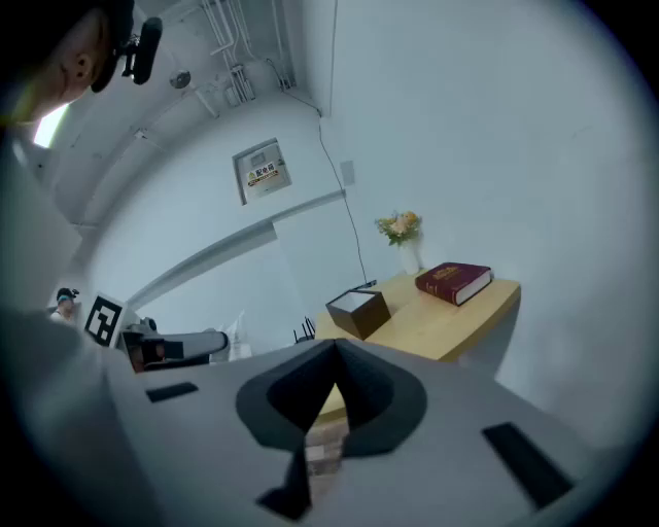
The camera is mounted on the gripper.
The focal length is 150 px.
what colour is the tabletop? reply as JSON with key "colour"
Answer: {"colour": "light yellow"}
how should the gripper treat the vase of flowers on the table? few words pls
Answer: Grip the vase gently, keep upright
From where this photo was taken, how far away is the open brown box at pixel column 356, row 309? Reply in plain English.
Answer: In camera coordinates, the open brown box at pixel column 356, row 309 has a depth of 42.1 cm.
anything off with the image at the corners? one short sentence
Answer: Yes, the corners are dark from the fisheye lens vignetting.
